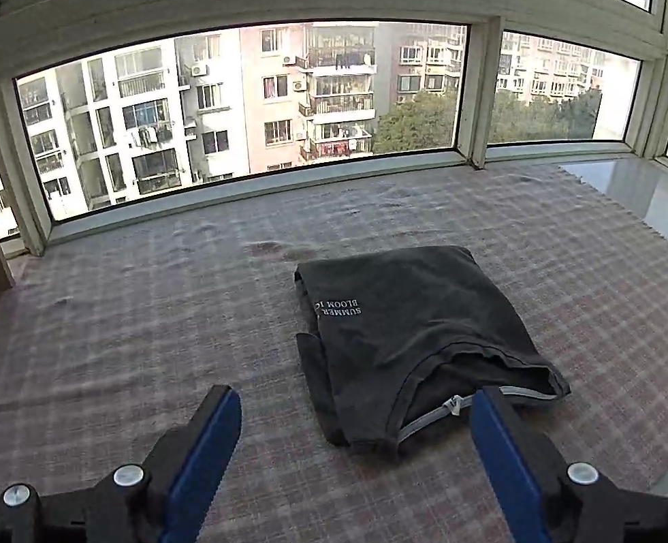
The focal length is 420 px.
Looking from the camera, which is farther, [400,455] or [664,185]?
[664,185]

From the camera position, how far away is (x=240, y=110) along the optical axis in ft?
2.418

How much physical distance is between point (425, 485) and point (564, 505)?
335 mm

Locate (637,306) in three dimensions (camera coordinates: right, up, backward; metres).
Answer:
(0.487, -0.054, -0.543)

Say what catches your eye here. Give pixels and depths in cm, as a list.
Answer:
- checked cloth (148,345): 50.5 cm

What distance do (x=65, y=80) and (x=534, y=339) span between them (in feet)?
2.824

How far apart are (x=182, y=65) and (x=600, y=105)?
1166 mm

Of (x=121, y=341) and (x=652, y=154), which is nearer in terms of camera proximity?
(x=121, y=341)

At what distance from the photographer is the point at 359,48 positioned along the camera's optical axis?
734 millimetres

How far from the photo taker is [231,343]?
1.673ft

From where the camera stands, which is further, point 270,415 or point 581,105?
point 581,105

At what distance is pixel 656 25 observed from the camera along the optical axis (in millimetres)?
848

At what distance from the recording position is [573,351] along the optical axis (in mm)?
480

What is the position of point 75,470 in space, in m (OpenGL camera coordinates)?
(-0.283, -0.211, -0.352)

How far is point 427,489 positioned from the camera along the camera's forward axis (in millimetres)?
354

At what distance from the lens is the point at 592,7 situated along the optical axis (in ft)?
2.522

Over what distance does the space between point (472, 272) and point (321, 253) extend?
0.799 feet

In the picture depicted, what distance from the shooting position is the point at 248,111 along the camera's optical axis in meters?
0.744
